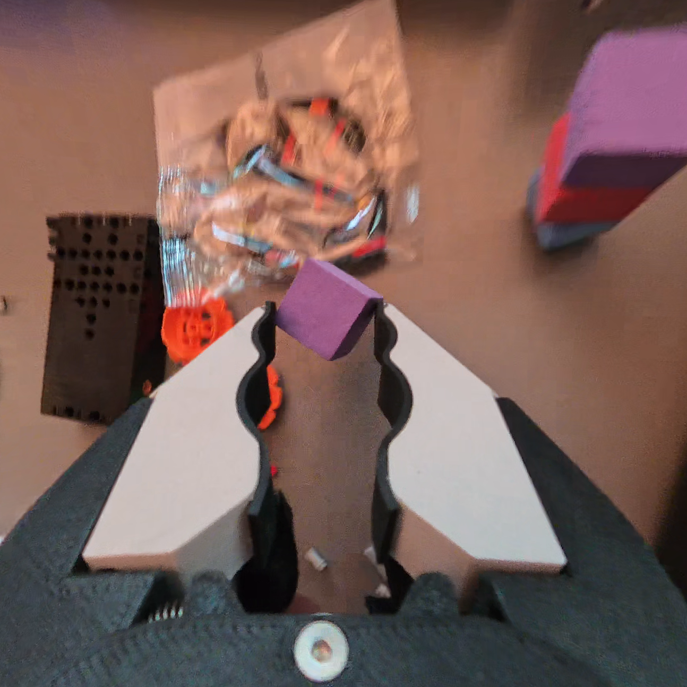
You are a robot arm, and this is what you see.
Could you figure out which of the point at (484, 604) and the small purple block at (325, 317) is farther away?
Of the two, the point at (484, 604) and the small purple block at (325, 317), the farther is the small purple block at (325, 317).
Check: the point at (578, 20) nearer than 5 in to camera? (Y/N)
N
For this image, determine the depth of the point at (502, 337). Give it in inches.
The camera depth at the point at (502, 337) is 7.3 in.
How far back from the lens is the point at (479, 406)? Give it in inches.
The z-distance from the camera to the point at (479, 406) is 3.6 in.
